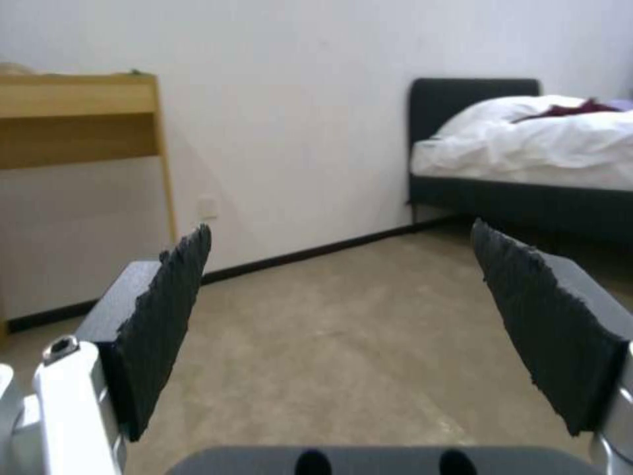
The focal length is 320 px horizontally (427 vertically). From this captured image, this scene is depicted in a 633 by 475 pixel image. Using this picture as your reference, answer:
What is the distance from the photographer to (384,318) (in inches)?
51.28

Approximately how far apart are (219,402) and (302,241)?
3.714 ft

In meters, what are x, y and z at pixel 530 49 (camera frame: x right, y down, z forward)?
(1.745, -1.149, 2.653)

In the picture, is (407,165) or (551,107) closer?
(551,107)

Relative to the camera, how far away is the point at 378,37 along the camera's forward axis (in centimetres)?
208.3

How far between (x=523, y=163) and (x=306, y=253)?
121.4cm

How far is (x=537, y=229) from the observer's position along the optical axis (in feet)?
5.499

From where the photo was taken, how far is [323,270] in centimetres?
186.1

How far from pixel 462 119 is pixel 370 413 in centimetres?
179.5

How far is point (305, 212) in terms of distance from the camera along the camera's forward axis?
2.004 meters

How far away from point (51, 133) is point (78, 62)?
27.8cm

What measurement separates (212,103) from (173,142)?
0.258m

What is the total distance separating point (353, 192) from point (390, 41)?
780 mm

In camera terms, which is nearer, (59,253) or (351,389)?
(351,389)

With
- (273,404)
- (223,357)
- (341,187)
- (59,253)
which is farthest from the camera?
(341,187)

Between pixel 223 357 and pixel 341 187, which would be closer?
pixel 223 357

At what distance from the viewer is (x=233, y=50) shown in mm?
1729

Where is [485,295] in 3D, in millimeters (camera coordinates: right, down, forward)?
(720, 196, 1388)

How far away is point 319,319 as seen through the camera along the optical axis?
135.3 cm

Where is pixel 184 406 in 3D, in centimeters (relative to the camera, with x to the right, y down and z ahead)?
(-39.9, 38.1, 95.2)

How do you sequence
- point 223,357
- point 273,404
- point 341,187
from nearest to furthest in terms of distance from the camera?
point 273,404
point 223,357
point 341,187

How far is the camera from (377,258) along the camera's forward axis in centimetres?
193.8

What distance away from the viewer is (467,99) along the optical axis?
234.9 centimetres
